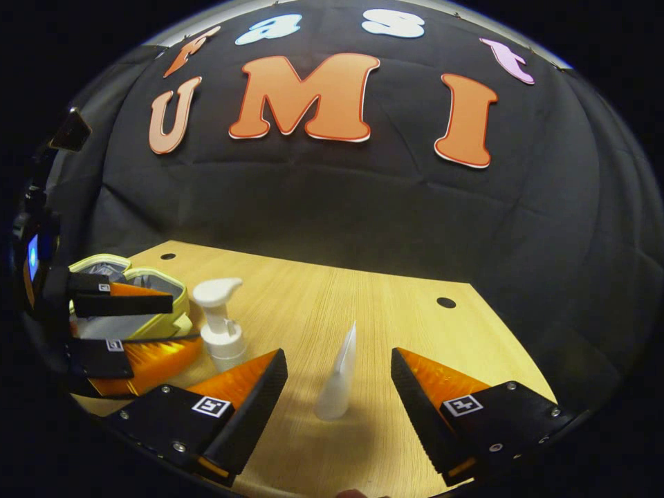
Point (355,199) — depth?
51 centimeters
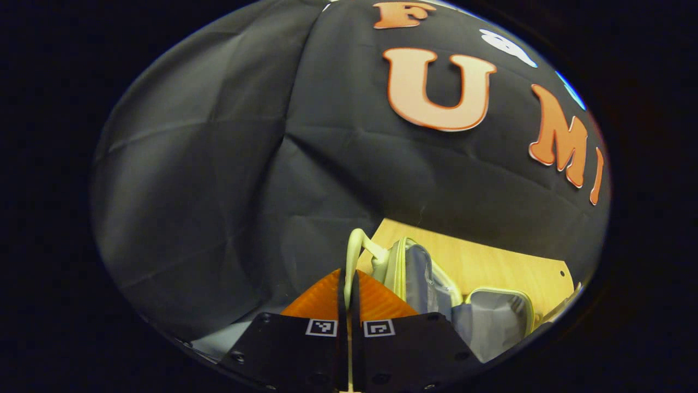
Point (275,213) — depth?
59 centimeters
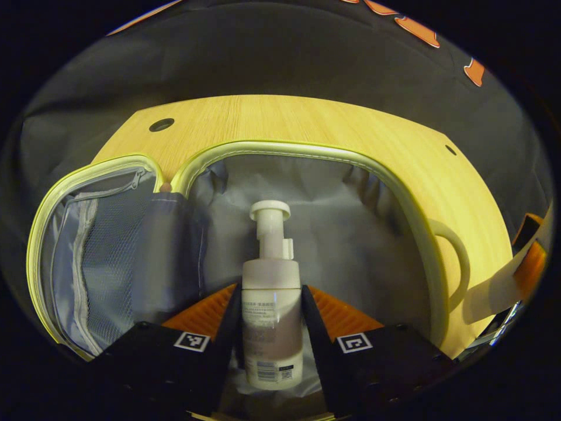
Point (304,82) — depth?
36 centimeters
